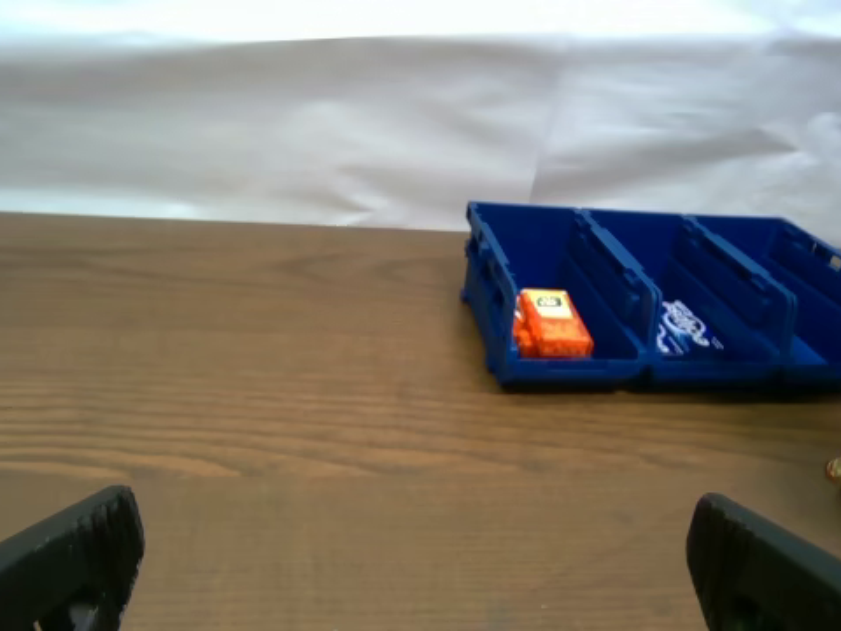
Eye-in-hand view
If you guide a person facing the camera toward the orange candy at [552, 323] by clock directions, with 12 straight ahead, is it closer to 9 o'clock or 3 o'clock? 9 o'clock
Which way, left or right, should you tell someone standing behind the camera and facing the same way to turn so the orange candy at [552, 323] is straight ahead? Right
